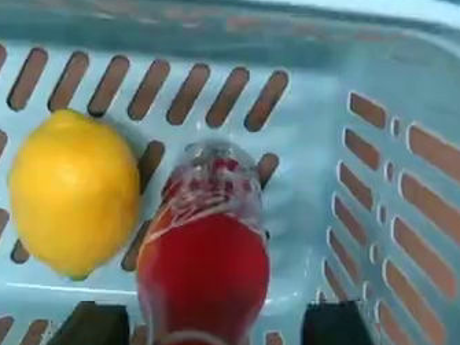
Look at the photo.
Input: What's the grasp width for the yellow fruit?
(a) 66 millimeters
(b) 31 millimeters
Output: (a) 66 millimeters
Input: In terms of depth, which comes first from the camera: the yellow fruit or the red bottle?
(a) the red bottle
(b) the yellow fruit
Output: (a) the red bottle
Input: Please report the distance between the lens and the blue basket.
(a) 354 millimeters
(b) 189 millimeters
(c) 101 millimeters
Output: (b) 189 millimeters
